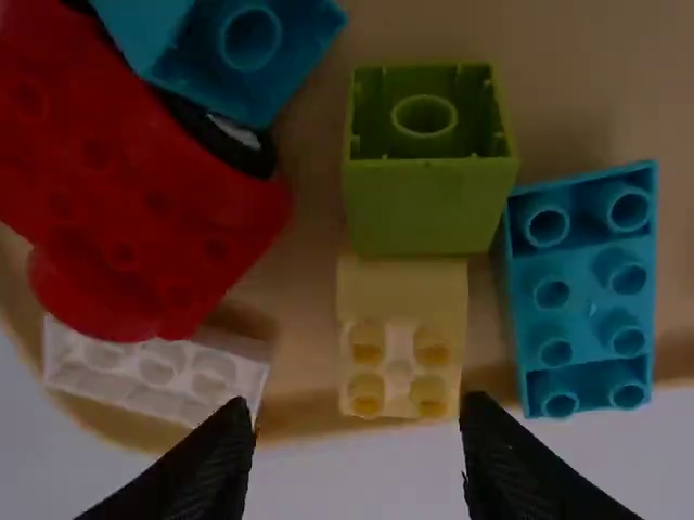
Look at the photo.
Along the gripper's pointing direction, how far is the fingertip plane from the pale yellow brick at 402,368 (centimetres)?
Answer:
Around 1.7 centimetres.
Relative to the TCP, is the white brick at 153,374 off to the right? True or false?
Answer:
False.
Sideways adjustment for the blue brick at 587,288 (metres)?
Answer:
Right 0.052 metres.
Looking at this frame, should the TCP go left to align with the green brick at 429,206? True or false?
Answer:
False.
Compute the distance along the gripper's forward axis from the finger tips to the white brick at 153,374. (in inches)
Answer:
Around 1.0 inches.
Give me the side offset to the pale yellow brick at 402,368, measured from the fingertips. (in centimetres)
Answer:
Right 1.2 centimetres.
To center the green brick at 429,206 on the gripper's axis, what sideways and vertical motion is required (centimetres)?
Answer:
Right 1.4 centimetres; up 4.6 centimetres.
